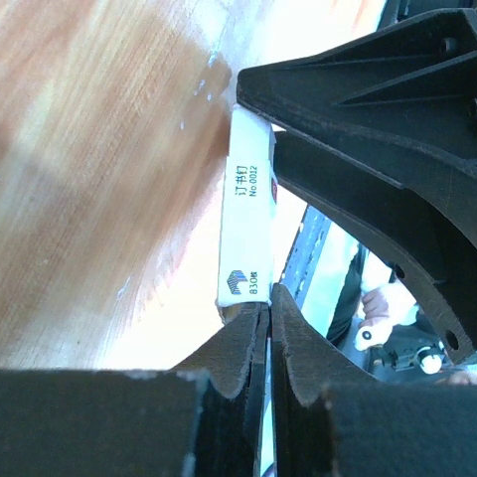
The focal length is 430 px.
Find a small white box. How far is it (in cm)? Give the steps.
Location: (248, 204)
Opposite edges: (222, 205), (274, 208)
Size in the image = sqrt((274 - 222)^2 + (208 - 205)^2) = 52 px
Physical size: about 1.7 cm
Distance = focal length * physical size / size in the image = 430 * 1.7 / 52 = 14.1 cm
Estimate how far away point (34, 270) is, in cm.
9.3
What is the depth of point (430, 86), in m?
0.134
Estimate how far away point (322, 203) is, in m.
0.166
